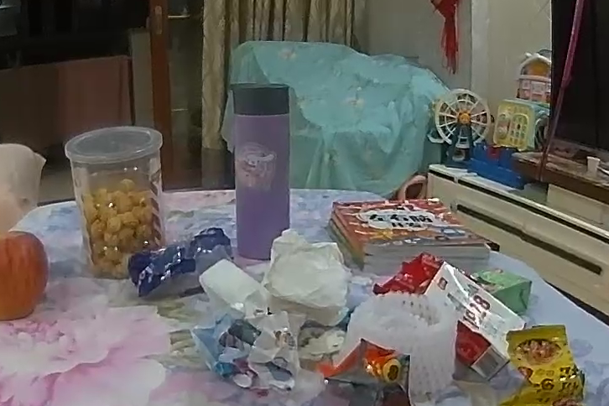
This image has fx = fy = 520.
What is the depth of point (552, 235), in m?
1.410
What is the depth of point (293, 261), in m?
0.406
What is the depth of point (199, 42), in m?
2.655
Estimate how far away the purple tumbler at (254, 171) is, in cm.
56.9
